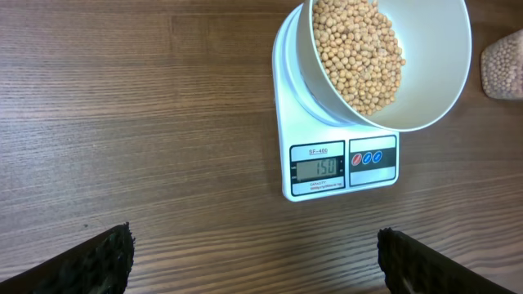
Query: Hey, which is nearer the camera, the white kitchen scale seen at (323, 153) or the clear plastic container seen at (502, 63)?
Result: white kitchen scale
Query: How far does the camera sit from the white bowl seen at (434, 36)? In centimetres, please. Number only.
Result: 26.4
